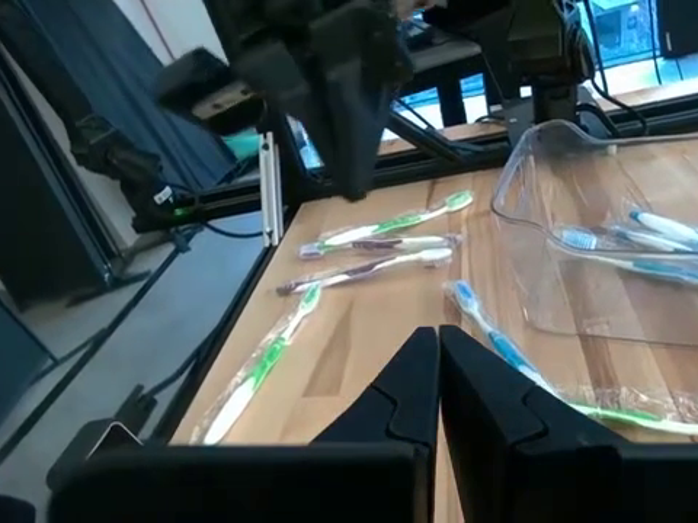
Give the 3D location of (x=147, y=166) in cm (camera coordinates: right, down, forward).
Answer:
(-29.4, -14.1, 72.8)

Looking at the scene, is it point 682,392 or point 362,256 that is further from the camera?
point 362,256

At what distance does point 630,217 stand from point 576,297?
4.72 inches

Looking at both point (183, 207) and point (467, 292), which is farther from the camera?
point (183, 207)

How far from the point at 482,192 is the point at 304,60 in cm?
37.1

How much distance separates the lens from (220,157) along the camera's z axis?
132.31 inches

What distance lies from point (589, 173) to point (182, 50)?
3.480 metres

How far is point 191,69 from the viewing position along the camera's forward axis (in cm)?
24.6

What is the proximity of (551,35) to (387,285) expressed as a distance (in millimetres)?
328

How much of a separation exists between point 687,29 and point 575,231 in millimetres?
3322

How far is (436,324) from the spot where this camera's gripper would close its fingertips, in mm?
286

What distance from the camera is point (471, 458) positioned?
0.240 feet

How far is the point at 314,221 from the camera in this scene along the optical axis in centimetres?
61.4

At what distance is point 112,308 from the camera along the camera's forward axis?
2417mm

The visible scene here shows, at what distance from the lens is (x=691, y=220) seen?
1.283ft

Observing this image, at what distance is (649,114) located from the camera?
557 mm

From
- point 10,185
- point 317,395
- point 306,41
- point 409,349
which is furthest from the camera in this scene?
point 10,185

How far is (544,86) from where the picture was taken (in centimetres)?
54.7

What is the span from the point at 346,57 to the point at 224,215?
0.555 m

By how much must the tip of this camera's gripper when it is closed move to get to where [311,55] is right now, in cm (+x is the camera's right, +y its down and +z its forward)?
(-3.9, -11.2, 10.9)

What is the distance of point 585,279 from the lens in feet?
1.221

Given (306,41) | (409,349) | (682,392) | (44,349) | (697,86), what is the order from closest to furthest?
(409,349) < (306,41) < (682,392) < (697,86) < (44,349)

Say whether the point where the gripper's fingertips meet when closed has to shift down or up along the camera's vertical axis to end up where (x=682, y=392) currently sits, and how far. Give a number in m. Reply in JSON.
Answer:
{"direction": "down", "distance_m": 0.062}

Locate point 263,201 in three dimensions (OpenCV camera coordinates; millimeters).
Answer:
(-106, -77, 614)

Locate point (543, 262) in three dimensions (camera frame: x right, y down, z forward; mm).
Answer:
(176, 1, 409)

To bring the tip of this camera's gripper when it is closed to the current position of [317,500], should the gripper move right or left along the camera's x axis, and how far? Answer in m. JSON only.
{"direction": "left", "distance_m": 0.025}

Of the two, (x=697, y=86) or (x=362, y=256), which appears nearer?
(x=362, y=256)
